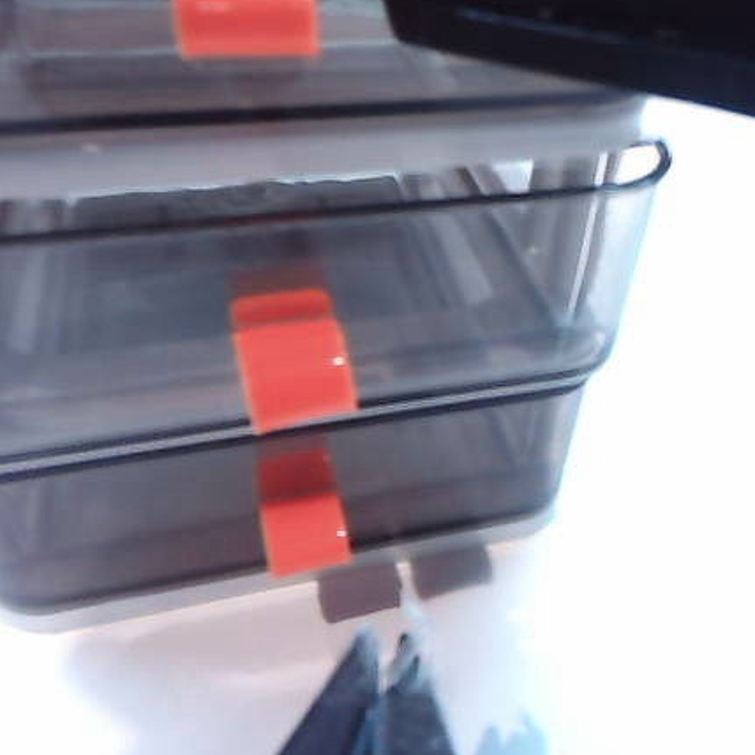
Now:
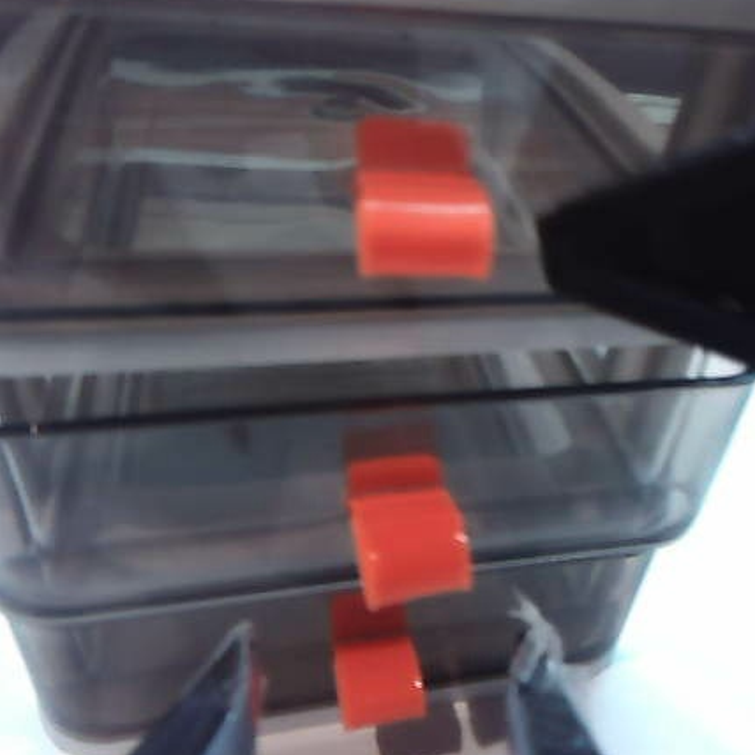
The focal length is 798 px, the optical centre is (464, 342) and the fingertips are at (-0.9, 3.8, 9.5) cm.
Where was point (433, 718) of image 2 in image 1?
[373, 576]
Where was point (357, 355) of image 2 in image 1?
[230, 175]
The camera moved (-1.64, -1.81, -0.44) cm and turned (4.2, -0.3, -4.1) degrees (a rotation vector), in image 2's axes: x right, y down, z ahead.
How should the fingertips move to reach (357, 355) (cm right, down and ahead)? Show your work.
Same point in image 1: (230, 175)
Lens distortion: small
Without the rotation = (230, 175) rotated by (-4.2, 0.3, 4.1) degrees = (248, 220)
Shift in y = 220 − 355 = -135 px
Pixels from centre = 220 − 342 = -122 px
Depth = (focal length × move down − pixels from centre × move ahead) ÷ shift = (798 × (-1.81) − (-122) × (-0.44)) ÷ (-135) = (-1444.38 − 53.68) ÷ (-135) = -1498.06 ÷ (-135) = 11.1 cm
Right of the camera = (x − centre x) × depth ÷ focal length = (357 − 464) × 11.1 ÷ 798 = -1.5 cm
Down from the camera = (y − centre y) × depth ÷ focal length = (355 − 342) × 11.1 ÷ 798 = 0.2 cm
From the fingertips = (right, down, depth) − fingertips = (-1.5, 0.2, 11.1) − (-0.9, 3.8, 9.5) = (-0.6, -3.6, 1.6) cm
Is that point where the fingertips would close? no
